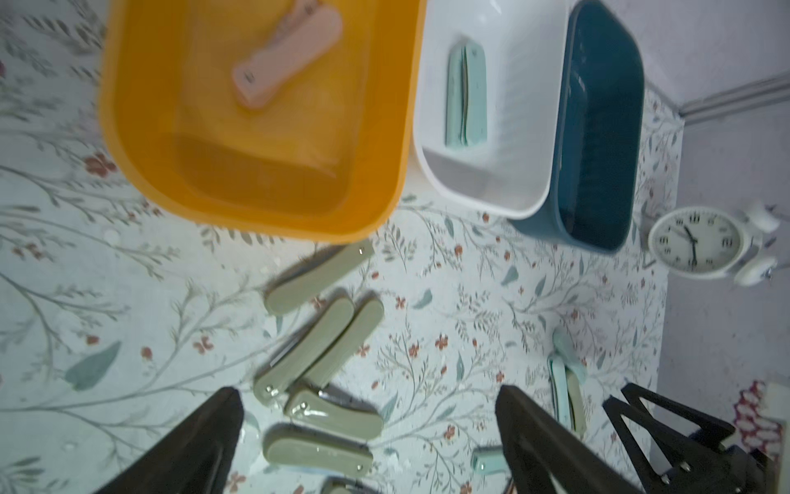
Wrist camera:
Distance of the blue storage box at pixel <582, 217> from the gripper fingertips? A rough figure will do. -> About 16 in.
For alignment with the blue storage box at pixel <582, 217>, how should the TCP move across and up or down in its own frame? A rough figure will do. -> Right 11 in, down 2 in.
